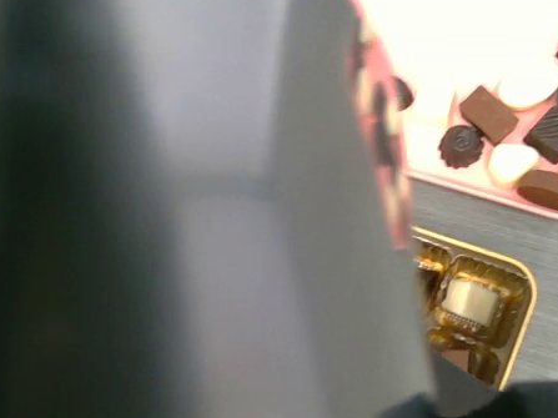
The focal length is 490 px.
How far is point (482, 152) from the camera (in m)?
0.32
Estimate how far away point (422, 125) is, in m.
0.34
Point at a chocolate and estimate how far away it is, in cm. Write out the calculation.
Position in the image: (483, 109)
Edges: (468, 97), (509, 133)
Size in pixels = √((509 - 468)² + (133 - 97)²) = 55 px
True size ≈ 3.5 cm
Depth = focal length · true size / size in pixels = 490 · 3.5 / 55 = 31.2 cm
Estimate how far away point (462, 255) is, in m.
0.27
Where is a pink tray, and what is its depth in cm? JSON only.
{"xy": [456, 20], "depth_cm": 34.4}
